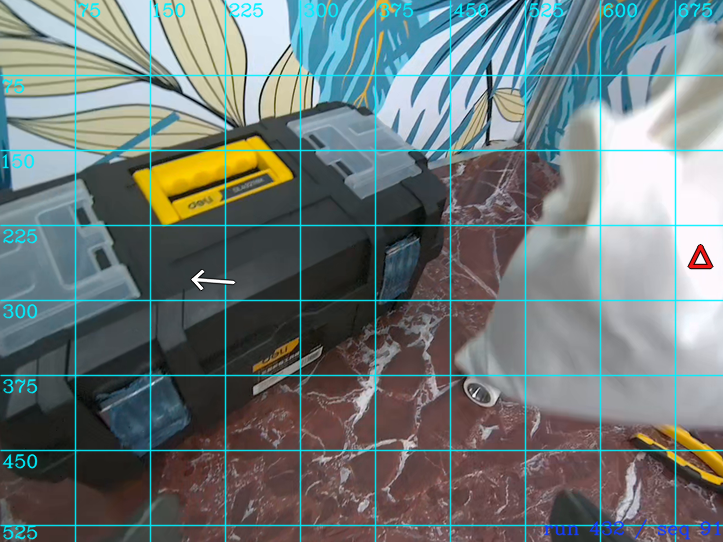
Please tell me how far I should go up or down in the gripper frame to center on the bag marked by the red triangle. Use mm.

43mm up.

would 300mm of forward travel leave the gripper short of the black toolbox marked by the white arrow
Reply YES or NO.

NO.

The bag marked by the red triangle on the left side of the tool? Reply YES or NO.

NO.

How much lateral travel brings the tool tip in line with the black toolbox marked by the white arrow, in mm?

123mm left.

